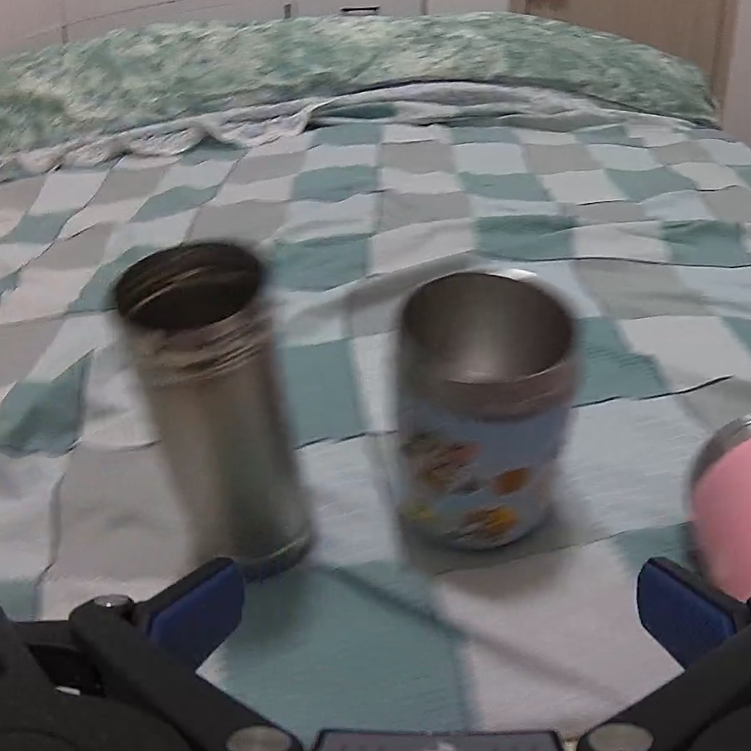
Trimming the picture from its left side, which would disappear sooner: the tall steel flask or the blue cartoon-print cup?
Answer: The tall steel flask
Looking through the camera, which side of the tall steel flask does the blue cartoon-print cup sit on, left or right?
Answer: Right
